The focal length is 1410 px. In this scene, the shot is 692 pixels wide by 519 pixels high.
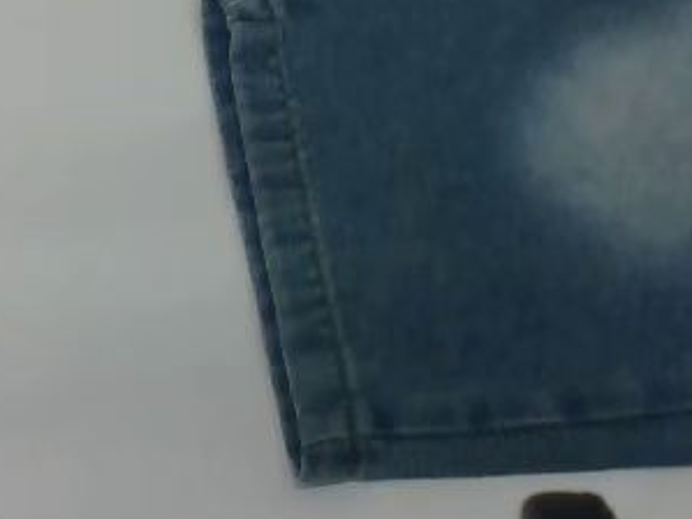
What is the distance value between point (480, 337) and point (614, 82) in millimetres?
106

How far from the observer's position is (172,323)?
44.1 cm

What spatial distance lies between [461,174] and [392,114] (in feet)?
0.110

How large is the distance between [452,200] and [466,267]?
2.6 centimetres

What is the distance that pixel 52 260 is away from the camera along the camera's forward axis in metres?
0.455

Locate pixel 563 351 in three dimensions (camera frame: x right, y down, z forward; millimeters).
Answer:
(66, 28, 428)

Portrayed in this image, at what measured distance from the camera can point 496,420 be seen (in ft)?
1.366

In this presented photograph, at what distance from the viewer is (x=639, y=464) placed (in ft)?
1.340

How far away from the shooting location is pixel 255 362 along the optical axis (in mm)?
433

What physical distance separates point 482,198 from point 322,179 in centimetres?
5.2

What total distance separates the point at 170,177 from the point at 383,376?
10.4 centimetres

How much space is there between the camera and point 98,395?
1.407 feet

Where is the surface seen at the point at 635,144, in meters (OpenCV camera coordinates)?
(0.094, -0.037, 0.463)

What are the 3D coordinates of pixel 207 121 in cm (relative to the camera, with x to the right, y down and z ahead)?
(-4.7, -4.7, 48.1)

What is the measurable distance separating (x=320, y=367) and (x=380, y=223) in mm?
55

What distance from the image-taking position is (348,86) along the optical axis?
48.2 cm

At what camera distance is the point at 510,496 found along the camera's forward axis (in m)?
0.405

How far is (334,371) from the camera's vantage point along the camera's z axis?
42.6 centimetres
